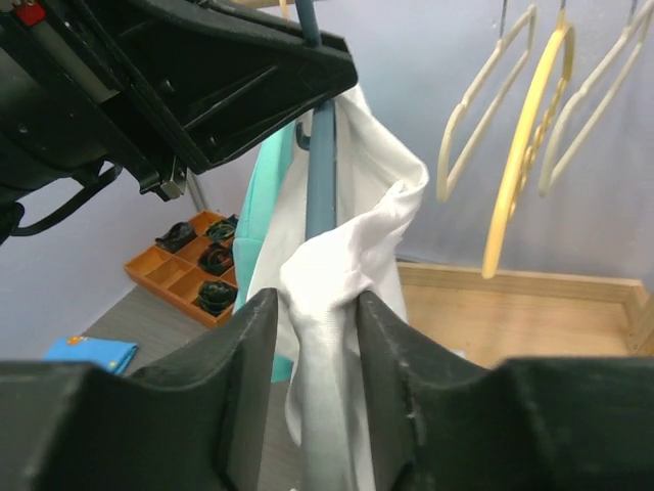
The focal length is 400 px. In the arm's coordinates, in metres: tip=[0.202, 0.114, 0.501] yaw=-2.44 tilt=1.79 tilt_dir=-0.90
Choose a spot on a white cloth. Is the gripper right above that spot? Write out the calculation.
White cloth: at (321, 273)
Spot straight below the gripper: (315, 298)
Offset right in the picture ≈ 0.005 m
Offset up in the picture ≈ -0.008 m (measured parallel to the ground, though from here the point appears above the landing spot)
Picture right, in the arm's axes = (cos(yaw), sin(yaw)) = (cos(-2.44), sin(-2.44)) = (-0.764, -0.645)
Picture up, in the arm's axes = (-sin(yaw), cos(yaw)) = (0.645, -0.764)
Move = offset right * picture right + offset up * picture up = 0.005 * (-0.764, -0.645) + (-0.008) * (0.645, -0.764) = (-0.009, 0.003) m
New position = tip + move = (0.202, 0.114) + (-0.009, 0.003) = (0.193, 0.117) m
Distance to move = sqrt((-0.009)^2 + 0.003^2) = 0.009 m
Lined up (within 0.02 m)? 0.009 < 0.02, so yes
